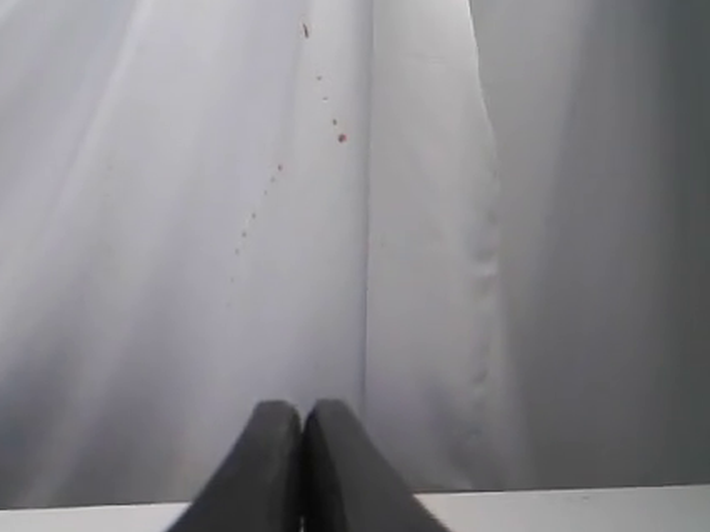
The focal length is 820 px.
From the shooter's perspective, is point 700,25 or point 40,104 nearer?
point 700,25

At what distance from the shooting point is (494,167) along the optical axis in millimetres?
871

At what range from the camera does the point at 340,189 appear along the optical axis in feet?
2.92

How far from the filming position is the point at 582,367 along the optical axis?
2.951 feet

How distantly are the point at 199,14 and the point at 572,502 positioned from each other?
61.4cm

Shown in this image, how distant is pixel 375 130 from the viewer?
0.88 meters

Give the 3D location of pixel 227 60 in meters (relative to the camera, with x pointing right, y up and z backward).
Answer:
(-0.138, 0.222, -0.884)

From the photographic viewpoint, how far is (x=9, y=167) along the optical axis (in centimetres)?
91.1

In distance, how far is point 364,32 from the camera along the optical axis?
2.821 ft

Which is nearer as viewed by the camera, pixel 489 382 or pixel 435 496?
pixel 435 496

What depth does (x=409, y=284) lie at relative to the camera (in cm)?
88.8

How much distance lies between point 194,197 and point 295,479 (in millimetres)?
832

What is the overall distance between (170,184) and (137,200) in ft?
0.14

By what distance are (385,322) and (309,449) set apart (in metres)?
0.80

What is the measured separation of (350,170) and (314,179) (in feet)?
0.13

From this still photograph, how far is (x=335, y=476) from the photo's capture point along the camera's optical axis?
9.1cm

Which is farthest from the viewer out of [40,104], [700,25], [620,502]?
[40,104]

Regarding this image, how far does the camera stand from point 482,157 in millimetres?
864

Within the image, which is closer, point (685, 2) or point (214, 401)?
point (685, 2)

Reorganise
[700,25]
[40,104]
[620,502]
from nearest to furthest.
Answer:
[620,502], [700,25], [40,104]

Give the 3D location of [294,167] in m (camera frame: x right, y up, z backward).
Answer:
(-0.066, 0.107, -0.892)

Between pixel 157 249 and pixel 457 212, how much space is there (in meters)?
0.34

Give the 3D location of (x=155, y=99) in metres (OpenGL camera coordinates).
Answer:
(-0.219, 0.183, -0.893)
